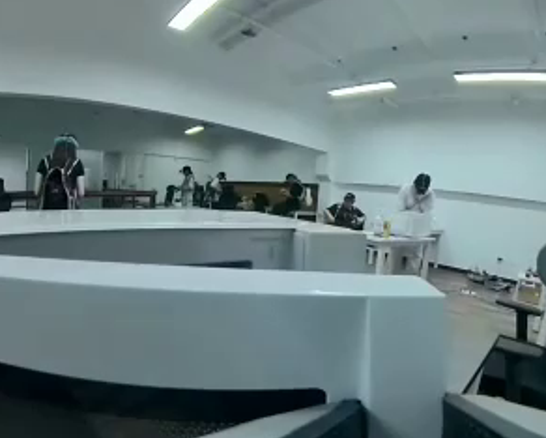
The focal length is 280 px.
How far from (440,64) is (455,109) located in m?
1.105

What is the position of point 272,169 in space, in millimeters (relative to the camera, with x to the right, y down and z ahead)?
(-40, -1090, 6528)

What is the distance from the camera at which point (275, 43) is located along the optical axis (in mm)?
4450

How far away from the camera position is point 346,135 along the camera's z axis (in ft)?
20.142

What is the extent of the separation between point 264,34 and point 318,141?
2.562 meters

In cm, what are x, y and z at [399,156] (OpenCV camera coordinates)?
(237.3, -131.2, 519.0)

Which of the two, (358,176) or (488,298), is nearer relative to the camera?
(488,298)

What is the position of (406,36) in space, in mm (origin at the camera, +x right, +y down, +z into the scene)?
(1590, -2604, 3358)

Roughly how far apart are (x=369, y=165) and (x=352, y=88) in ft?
6.137

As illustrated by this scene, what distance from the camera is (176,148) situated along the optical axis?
624.2cm

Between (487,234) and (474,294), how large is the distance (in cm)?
155.7

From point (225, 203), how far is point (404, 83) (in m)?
3.932

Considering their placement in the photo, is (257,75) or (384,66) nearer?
(384,66)

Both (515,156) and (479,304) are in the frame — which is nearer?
(479,304)

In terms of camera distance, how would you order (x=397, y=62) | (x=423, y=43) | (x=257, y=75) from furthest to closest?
1. (x=257, y=75)
2. (x=397, y=62)
3. (x=423, y=43)

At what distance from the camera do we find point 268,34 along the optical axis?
4243 mm

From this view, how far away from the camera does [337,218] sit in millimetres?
4864

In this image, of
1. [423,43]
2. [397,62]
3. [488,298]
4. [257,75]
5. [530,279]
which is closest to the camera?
[530,279]

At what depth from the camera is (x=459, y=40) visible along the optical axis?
298.1cm

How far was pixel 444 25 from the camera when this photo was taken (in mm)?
2855

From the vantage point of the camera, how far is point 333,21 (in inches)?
140.34

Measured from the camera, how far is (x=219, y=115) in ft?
16.538

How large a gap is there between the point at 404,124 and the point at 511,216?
2729 mm
